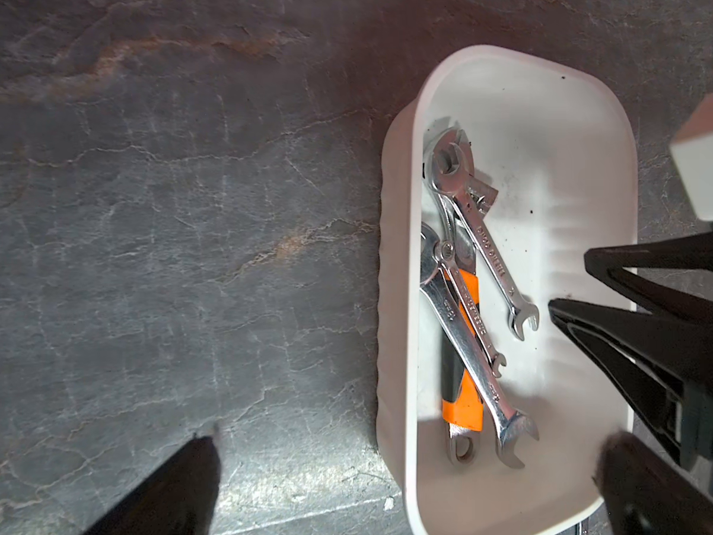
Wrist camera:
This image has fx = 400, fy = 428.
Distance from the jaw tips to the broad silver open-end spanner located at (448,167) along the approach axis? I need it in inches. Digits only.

6.8

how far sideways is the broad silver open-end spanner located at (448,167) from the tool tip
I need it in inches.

0.9 to the right

